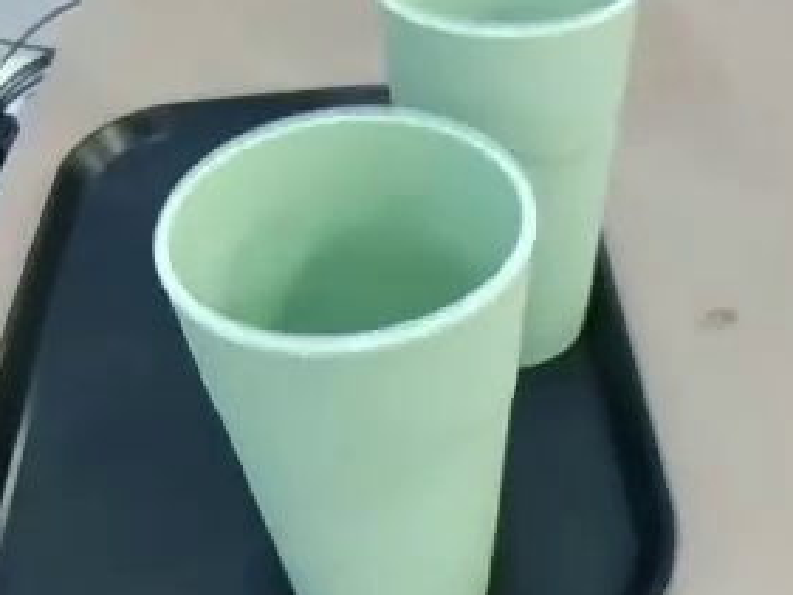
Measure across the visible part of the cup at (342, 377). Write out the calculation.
True span ~ 7.5 cm
Opposite edges: (193, 358), (509, 400)
Span in pixels = sqrt((509 - 193)**2 + (400 - 358)**2) = 319 px
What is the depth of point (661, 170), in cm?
49.5
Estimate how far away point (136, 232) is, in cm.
48.1
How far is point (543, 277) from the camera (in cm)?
37.1
